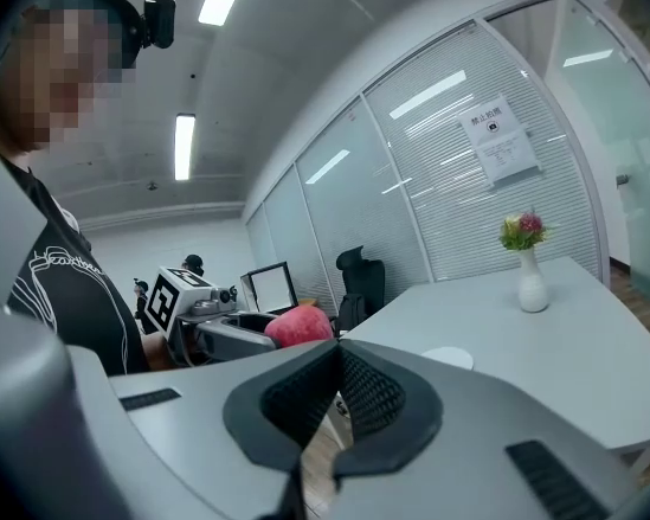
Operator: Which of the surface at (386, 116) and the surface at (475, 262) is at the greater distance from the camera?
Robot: The surface at (386, 116).
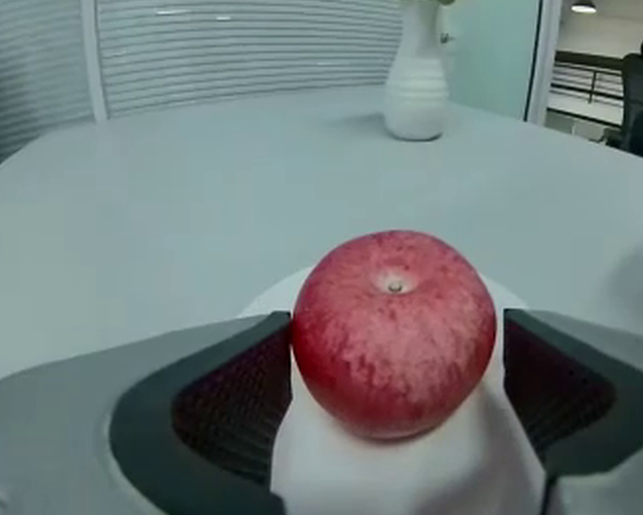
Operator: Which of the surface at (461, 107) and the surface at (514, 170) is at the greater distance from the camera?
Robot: The surface at (461, 107).
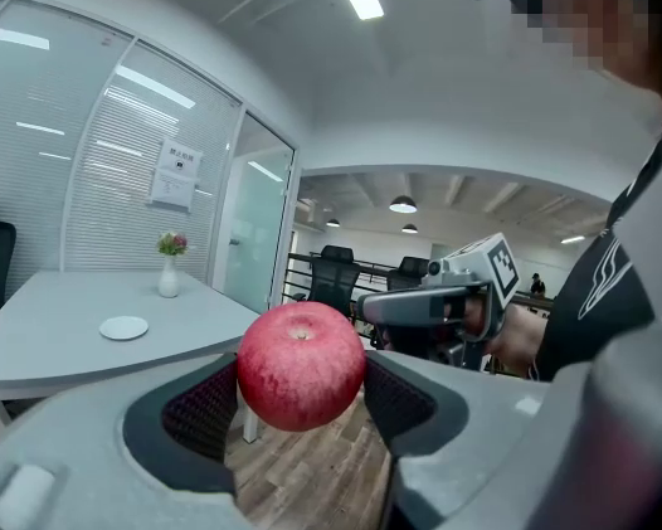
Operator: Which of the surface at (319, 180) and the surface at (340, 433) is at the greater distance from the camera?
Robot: The surface at (319, 180).
